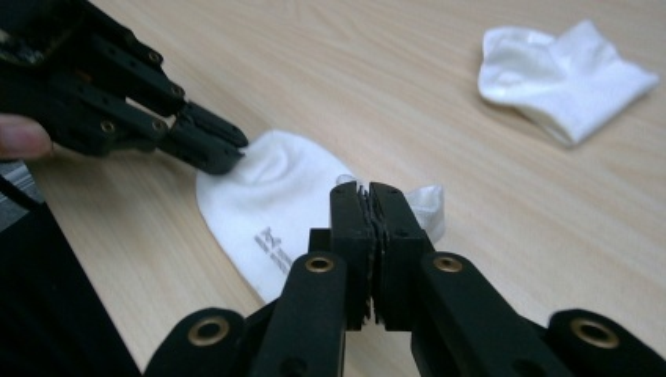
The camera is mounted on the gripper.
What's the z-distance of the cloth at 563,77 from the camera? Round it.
21 centimeters
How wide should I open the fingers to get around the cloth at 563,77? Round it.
10 centimeters
